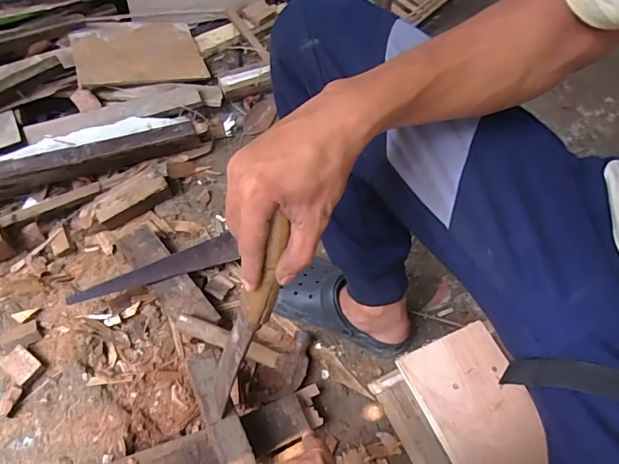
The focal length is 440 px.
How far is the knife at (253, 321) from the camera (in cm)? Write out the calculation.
Edges: (289, 222), (216, 404)
True size across the line of sight ≈ 19.2 cm
Size in the image = √((289 − 216)² + (404 − 222)²) = 196 px
Depth = focal length × true size ÷ size in the image = 440 × 19.2 ÷ 196 = 43.1 cm
